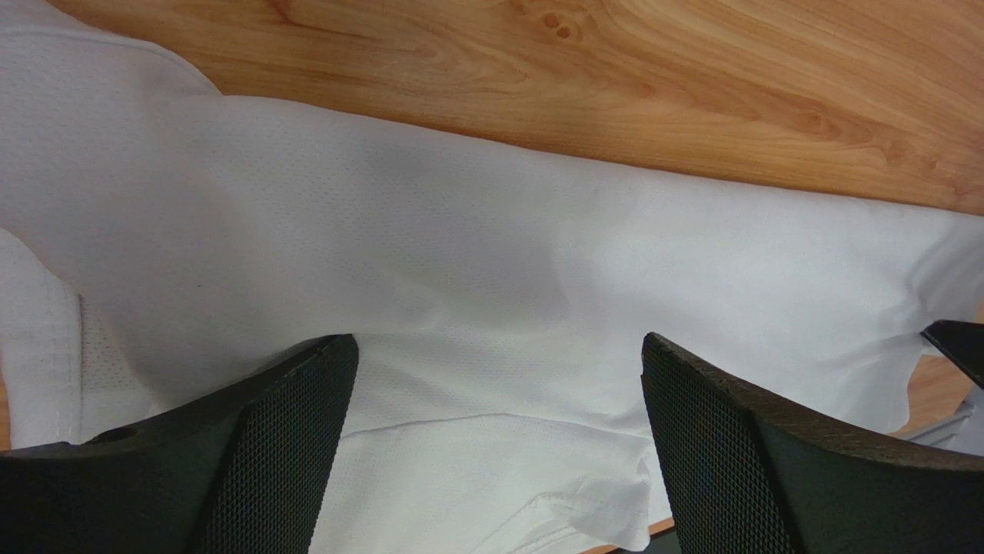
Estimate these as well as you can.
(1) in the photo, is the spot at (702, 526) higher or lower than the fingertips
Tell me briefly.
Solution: The spot at (702, 526) is lower in the photo.
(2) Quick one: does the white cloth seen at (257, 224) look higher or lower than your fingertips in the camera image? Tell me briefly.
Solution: The white cloth seen at (257, 224) is higher in the camera image.
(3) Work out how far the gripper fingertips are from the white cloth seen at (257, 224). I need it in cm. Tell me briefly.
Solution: The white cloth seen at (257, 224) is located 7.3 cm from the end effector's fingertips.
